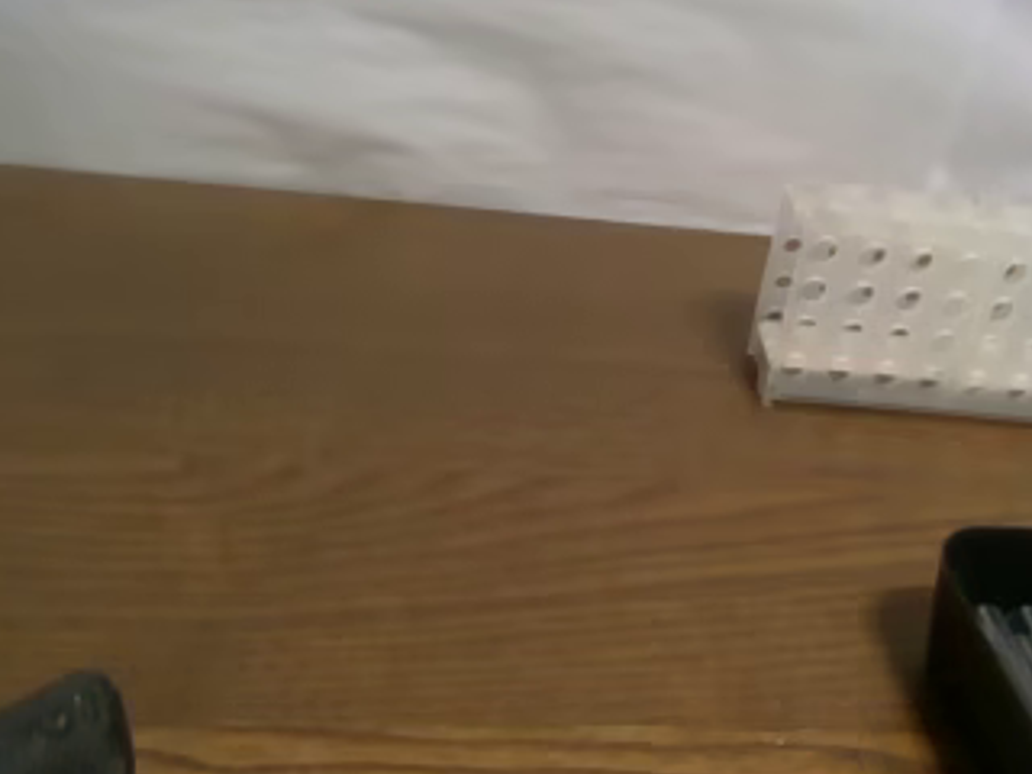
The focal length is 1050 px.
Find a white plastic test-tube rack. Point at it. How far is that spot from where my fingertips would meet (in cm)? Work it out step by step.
Where the fingertips would meet: pixel (631, 741), depth ≈ 9.6 cm
White plastic test-tube rack: pixel (949, 304), depth ≈ 48.7 cm
Ahead = object depth - fingertip depth = 48.7 - 9.6 = 39.1 cm
Right of the fingertips ≈ 14.9 cm
Down from the fingertips ≈ -5.9 cm
Straight-line distance = √(ahead² + right² + down²) = √(39.1² + 14.9² + (-5.9)²) = 42.3 cm
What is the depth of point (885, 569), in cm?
40.3
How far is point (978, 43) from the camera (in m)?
0.62
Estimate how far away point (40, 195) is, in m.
0.57
